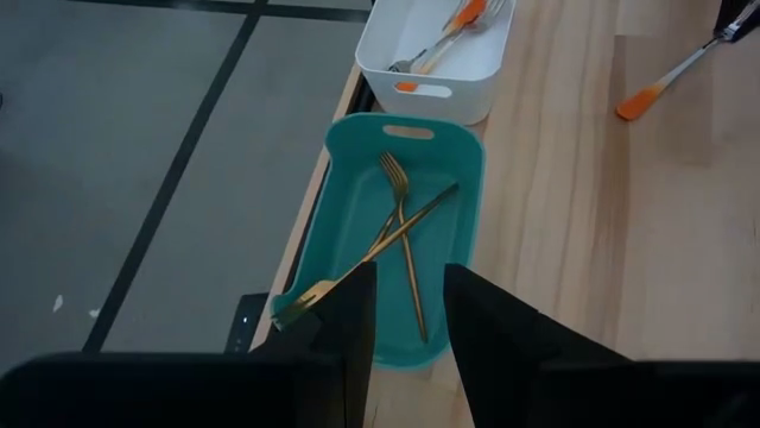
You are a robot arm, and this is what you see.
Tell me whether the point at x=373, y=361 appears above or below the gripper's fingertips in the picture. The point at x=373, y=361 appears below the gripper's fingertips in the picture.
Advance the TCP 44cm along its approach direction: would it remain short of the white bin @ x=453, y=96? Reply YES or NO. NO
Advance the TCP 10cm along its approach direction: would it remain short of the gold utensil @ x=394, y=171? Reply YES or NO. YES
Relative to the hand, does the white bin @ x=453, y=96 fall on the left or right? My answer: right.
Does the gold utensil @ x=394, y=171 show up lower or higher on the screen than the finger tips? In the photo, the gold utensil @ x=394, y=171 appears higher than the finger tips.
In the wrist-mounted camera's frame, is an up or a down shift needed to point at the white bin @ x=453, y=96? Nudge it up.
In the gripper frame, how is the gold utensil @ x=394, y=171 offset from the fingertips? Move the gripper 0.1cm to the right, 3.6cm down and 29.3cm forward.
